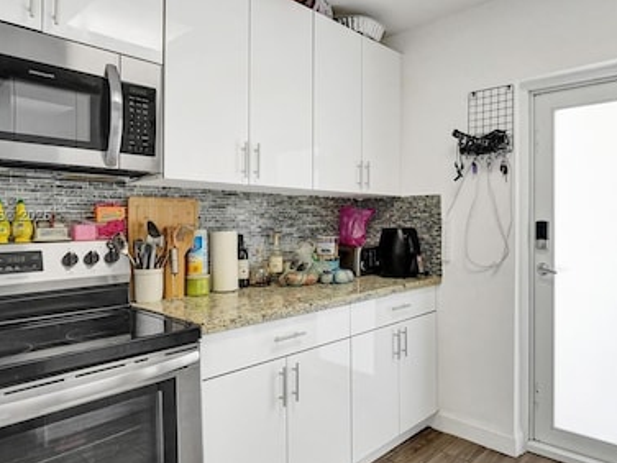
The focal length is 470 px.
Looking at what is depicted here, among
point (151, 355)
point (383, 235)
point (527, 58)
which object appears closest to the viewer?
point (151, 355)

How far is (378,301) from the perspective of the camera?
233 centimetres

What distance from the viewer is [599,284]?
2.16 m

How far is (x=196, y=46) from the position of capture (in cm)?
191

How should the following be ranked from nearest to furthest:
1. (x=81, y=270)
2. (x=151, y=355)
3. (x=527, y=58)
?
(x=151, y=355) < (x=81, y=270) < (x=527, y=58)

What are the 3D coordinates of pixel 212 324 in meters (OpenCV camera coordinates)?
(-0.31, 0.31, 1.64)

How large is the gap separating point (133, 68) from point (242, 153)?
521 millimetres

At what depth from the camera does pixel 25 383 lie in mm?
1276

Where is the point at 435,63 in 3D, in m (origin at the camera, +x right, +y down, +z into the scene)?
(0.76, -1.00, 2.69)

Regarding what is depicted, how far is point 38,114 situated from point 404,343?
189 cm

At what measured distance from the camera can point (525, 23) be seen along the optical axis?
7.47ft

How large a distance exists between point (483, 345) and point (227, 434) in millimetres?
1465

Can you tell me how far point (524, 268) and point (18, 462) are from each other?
86.4 inches

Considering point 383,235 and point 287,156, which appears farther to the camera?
point 383,235

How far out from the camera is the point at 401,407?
2.47 metres

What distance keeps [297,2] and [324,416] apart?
6.30 ft

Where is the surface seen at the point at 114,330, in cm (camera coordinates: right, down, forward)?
(-61, 32, 162)

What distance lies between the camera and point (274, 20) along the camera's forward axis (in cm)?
216

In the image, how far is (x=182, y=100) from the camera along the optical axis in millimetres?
1884

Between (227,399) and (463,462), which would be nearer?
(227,399)

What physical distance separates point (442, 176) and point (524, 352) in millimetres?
1069

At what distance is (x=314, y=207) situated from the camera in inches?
114

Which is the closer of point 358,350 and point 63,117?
point 63,117
